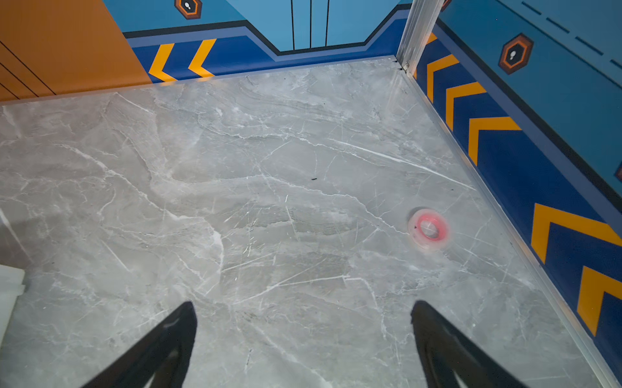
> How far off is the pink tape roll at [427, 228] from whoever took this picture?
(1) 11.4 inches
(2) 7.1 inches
(1)
